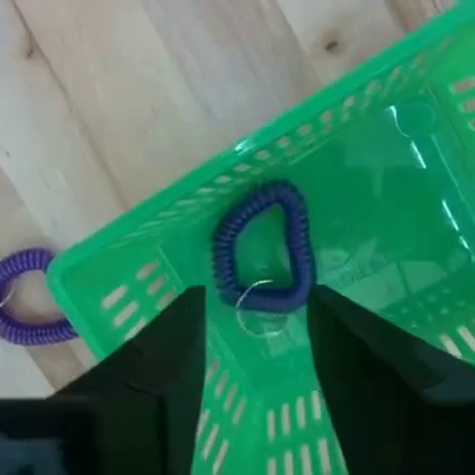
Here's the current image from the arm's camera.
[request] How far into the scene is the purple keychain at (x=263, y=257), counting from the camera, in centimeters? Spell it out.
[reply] eighteen centimetres
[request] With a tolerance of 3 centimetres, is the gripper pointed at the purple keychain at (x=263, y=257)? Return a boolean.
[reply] true
